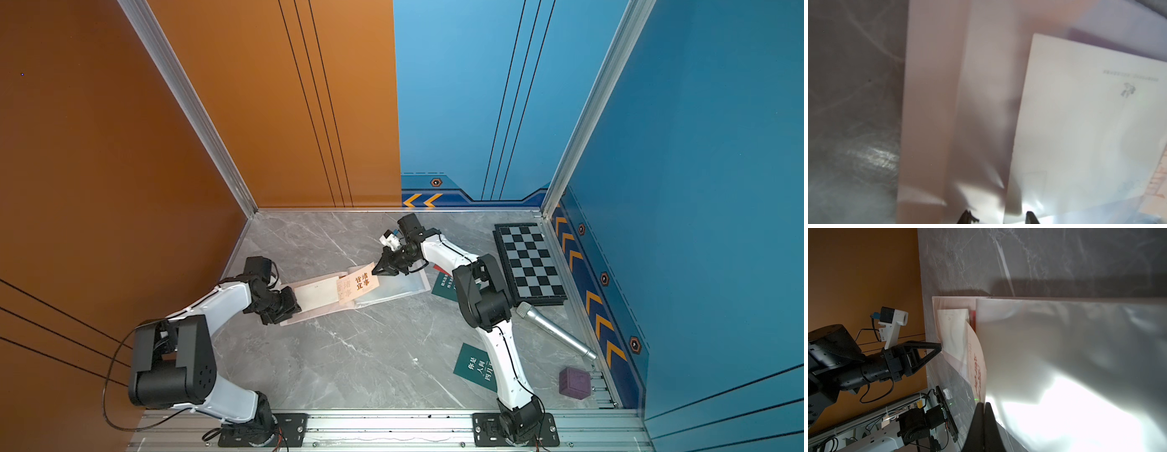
the white card @ (1093, 144) range from camera: 10.5 centimeters.
pixel (986, 142) range from camera: 9.8 centimeters.
pixel (1158, 97) range from camera: 10.6 centimeters.
